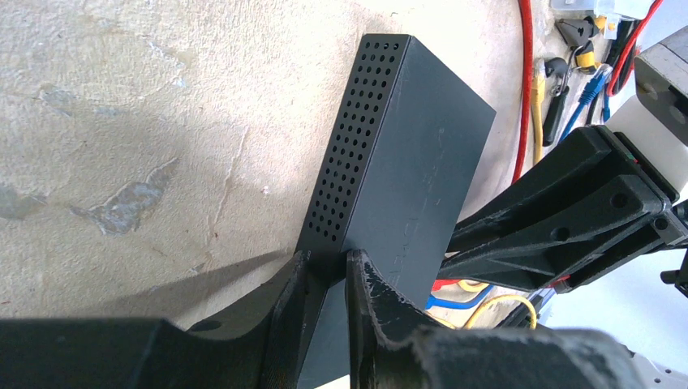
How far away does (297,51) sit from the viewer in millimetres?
127

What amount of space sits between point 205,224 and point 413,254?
0.338 ft

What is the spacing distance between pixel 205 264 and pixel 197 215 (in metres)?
0.02

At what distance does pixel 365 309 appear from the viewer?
85 mm

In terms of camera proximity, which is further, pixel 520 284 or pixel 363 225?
pixel 520 284

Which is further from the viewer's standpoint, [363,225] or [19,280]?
[363,225]

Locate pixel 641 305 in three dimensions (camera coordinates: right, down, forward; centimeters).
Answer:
(56.3, 20.8, 66.4)

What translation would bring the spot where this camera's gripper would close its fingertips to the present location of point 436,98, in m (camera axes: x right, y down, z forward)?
(0.046, -0.068, 0.006)

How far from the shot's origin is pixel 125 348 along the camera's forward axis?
32 millimetres

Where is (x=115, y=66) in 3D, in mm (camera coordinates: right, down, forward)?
(-61, -34, 90)

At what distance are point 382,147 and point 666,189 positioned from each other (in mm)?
157

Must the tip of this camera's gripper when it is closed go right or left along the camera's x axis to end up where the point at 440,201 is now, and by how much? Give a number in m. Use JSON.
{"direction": "right", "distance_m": 0.055}

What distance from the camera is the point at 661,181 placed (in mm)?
180

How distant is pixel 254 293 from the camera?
94 mm

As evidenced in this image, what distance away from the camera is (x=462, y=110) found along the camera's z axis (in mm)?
172

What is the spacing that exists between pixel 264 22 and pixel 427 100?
7.4cm

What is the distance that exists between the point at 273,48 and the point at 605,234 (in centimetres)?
19.4

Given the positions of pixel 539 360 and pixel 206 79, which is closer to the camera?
pixel 539 360

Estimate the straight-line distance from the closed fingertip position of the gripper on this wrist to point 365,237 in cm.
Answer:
1.6

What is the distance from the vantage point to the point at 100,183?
3.76 inches

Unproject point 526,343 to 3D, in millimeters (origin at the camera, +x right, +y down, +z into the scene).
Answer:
(17, 14, 34)

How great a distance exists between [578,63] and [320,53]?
1.120 feet

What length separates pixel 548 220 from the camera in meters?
0.20

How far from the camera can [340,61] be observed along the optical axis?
14.2 centimetres

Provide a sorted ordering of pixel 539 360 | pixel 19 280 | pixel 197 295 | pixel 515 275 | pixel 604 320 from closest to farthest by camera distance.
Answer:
pixel 539 360, pixel 19 280, pixel 197 295, pixel 515 275, pixel 604 320

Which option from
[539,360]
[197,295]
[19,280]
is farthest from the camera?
[197,295]

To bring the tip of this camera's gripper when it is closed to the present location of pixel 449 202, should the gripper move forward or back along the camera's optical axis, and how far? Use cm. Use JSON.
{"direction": "forward", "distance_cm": 4.2}
